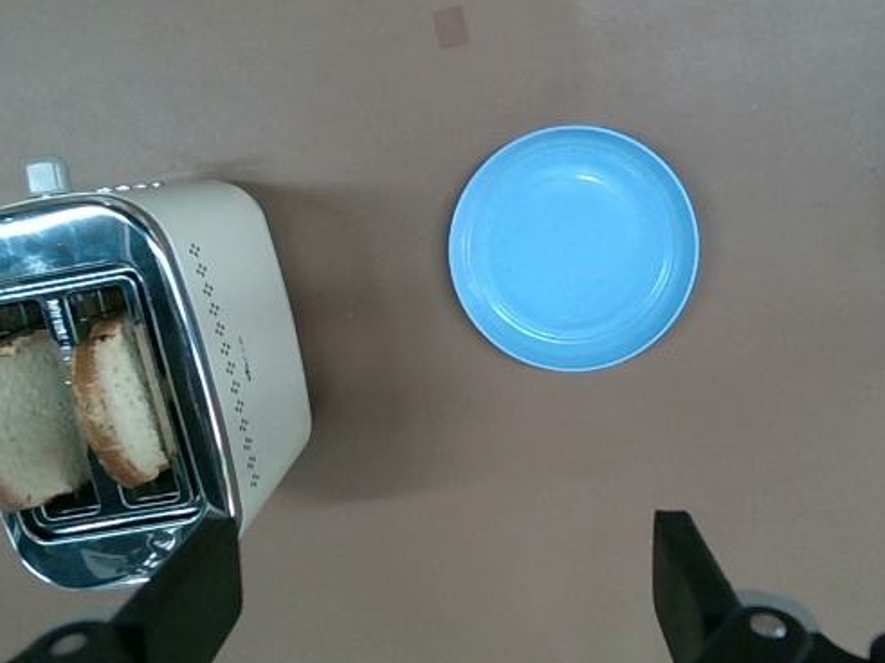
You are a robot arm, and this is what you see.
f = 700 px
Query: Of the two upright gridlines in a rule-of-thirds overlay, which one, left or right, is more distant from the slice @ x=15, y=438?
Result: right
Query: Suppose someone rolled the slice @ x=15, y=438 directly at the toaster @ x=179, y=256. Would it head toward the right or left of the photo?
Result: right
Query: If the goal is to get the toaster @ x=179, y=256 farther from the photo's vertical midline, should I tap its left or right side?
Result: right
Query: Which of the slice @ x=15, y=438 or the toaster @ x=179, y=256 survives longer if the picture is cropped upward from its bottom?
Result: the toaster
